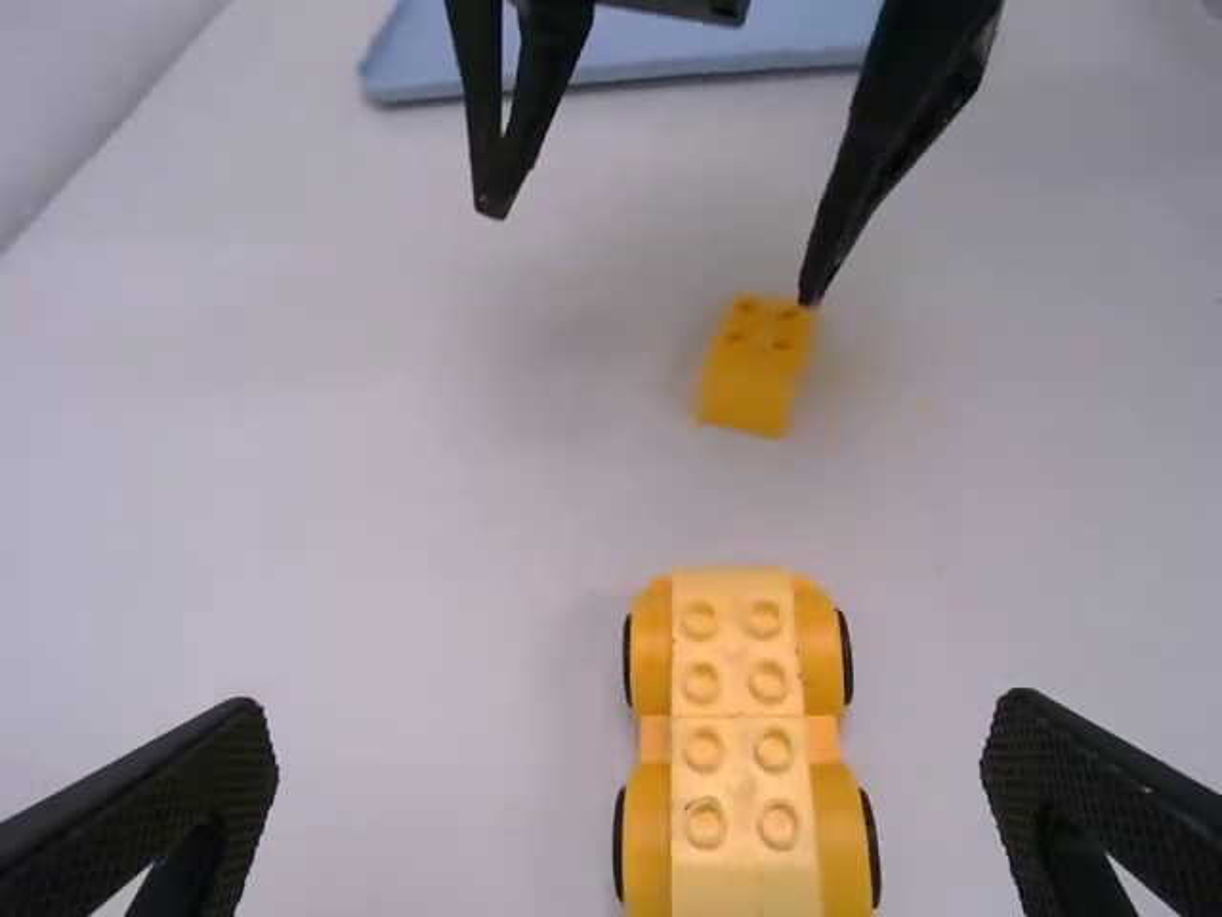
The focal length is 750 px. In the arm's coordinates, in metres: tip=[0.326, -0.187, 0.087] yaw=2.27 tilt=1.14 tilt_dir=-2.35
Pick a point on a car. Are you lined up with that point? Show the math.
Car: at (747, 757)
Where the gripper would land, going straight down: (702, 865)
Error right in the image: about 0.012 m
Error up in the image: about 0.022 m
Image right, in the arm's axes = (cos(yaw), sin(yaw)) = (cos(2.27), sin(2.27)) = (-0.644, 0.765)
Image up, in the arm's axes = (-sin(yaw), cos(yaw)) = (-0.765, -0.644)
Move = error right * image right + error up * image up = 0.012 * (-0.644, 0.765) + 0.022 * (-0.765, -0.644) = (-0.025, -0.005) m
Goal = tip + move = (0.326, -0.187) + (-0.025, -0.005) = (0.301, -0.192) m
Length of the move = sqrt((-0.025)^2 + (-0.005)^2) = 0.025 m
Lined up (within 0.02 m)? 0.025 >= 0.02, so no
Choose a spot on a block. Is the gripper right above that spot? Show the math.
Block: at (758, 367)
Where the gripper would land, going straight down: (702, 865)
Error right in the image: about 0.028 m
Error up in the image: about 0.157 m
Image right, in the arm's axes = (cos(yaw), sin(yaw)) = (cos(2.27), sin(2.27)) = (-0.644, 0.765)
Image up, in the arm's axes = (-sin(yaw), cos(yaw)) = (-0.765, -0.644)
Move = error right * image right + error up * image up = 0.028 * (-0.644, 0.765) + 0.157 * (-0.765, -0.644) = (-0.138, -0.080) m
Goal = tip + move = (0.326, -0.187) + (-0.138, -0.080) = (0.188, -0.267) m
Length of the move = sqrt((-0.138)^2 + (-0.080)^2) = 0.160 m
Lined up (within 0.02 m)? 0.160 >= 0.02, so no
